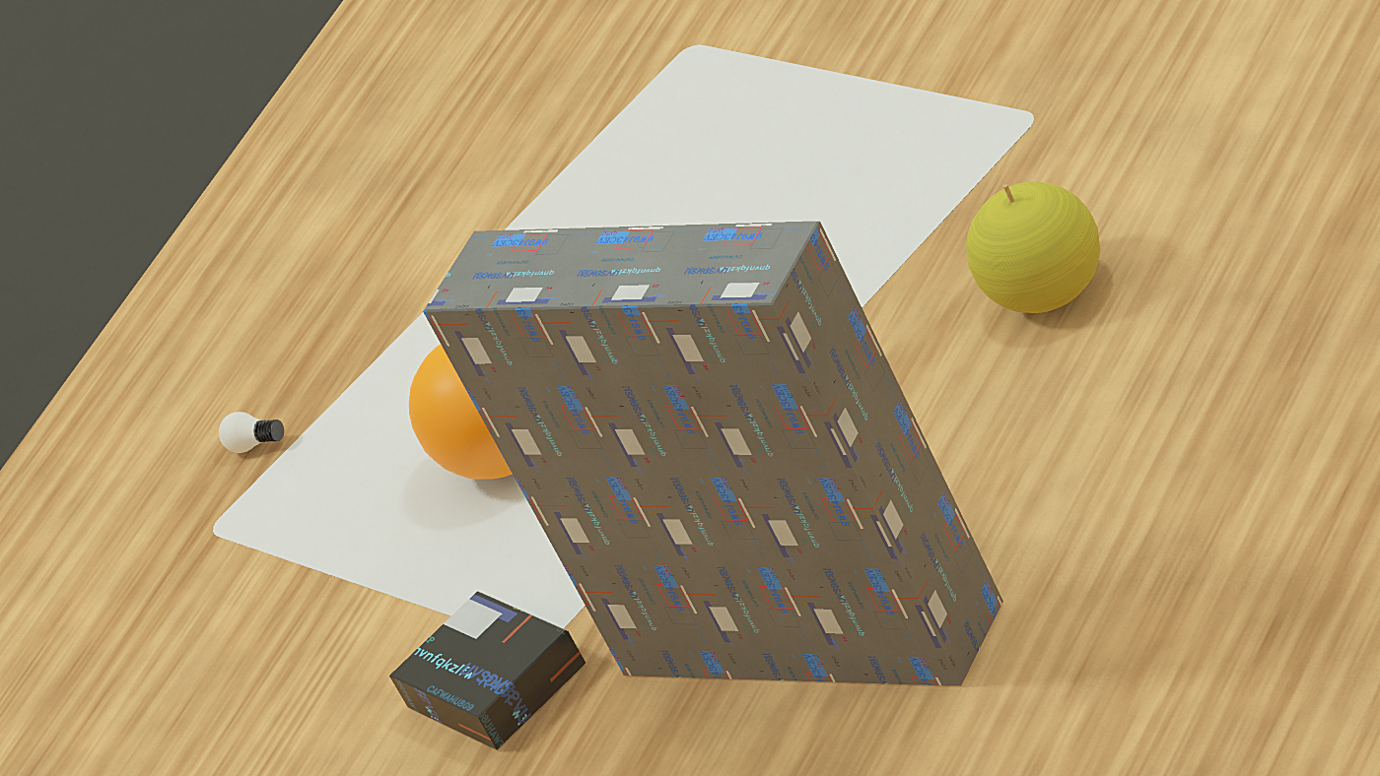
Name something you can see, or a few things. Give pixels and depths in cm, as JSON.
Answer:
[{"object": "bulb", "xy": [247, 431], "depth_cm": 257.7}]

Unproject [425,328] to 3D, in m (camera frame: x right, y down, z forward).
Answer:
(-0.143, -0.032, 2.614)

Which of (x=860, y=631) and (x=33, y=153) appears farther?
(x=33, y=153)

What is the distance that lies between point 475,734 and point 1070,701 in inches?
12.15

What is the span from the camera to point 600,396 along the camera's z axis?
2.18 m

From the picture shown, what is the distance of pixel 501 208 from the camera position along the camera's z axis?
8.776 ft

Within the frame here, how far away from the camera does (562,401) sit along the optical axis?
86.28 inches

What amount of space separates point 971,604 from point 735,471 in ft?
0.45

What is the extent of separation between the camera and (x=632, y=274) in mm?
2143

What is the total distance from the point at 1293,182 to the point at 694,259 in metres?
0.41

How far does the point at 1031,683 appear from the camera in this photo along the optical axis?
7.231 ft

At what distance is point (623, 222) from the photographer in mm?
2617

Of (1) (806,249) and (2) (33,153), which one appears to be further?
(2) (33,153)

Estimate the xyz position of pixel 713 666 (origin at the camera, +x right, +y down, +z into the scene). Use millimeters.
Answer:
(11, 132, 2287)

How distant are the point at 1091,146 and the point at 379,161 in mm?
464

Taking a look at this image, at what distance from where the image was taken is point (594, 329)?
84.48 inches

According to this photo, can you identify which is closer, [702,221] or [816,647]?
[816,647]

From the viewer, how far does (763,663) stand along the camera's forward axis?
2.27 m
